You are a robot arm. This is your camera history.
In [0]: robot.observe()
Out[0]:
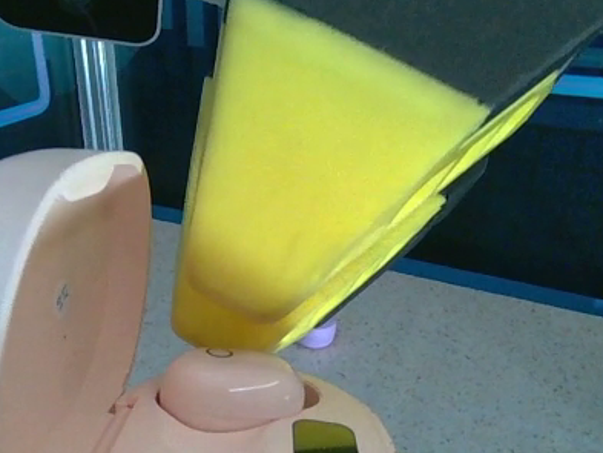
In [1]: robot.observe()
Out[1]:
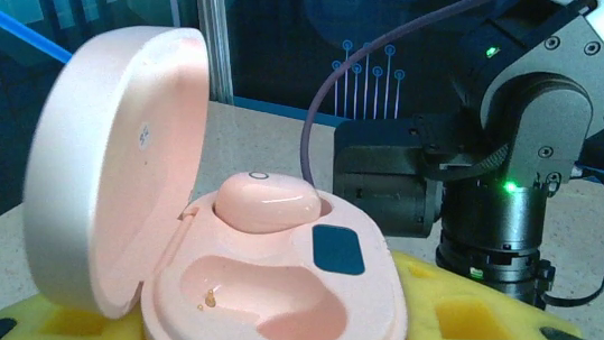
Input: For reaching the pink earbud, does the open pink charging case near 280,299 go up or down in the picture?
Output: up
